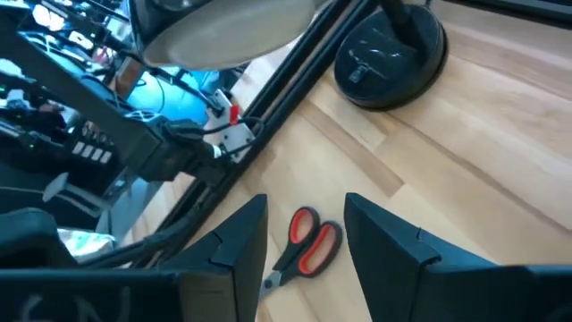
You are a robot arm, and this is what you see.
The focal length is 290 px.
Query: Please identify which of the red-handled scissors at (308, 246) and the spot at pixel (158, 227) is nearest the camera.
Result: The red-handled scissors at (308, 246).
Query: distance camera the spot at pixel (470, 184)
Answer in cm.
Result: Approximately 25.2 cm.
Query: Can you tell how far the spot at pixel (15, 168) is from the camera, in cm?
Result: Approximately 149.8 cm.
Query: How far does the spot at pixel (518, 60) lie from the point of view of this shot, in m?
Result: Approximately 0.260 m.
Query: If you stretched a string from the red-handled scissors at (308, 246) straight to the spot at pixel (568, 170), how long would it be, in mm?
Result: Approximately 235 mm.
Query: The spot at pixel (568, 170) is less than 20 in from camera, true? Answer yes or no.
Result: Yes.
